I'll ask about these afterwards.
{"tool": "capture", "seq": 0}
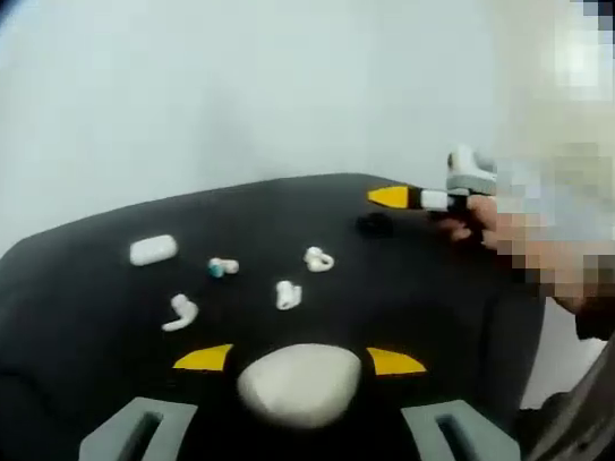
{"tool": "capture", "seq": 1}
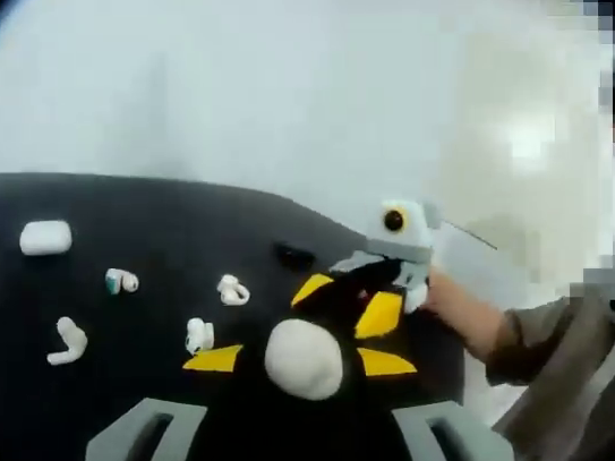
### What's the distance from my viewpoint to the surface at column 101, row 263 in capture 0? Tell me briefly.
Estimated at 9 inches.

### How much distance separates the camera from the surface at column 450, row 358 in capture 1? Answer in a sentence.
Its depth is about 8 inches.

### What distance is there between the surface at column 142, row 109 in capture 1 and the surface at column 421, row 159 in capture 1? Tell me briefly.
Somewhere around 29 inches.

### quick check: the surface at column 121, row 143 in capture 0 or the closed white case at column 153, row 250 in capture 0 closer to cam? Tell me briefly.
The closed white case at column 153, row 250 in capture 0.

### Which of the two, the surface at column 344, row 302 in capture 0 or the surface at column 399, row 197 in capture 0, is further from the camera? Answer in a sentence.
The surface at column 399, row 197 in capture 0 is further away.

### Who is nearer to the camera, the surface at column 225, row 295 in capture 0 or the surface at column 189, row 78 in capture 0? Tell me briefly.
The surface at column 225, row 295 in capture 0, I think.

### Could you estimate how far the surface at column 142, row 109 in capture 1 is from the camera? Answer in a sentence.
That's 15 inches.

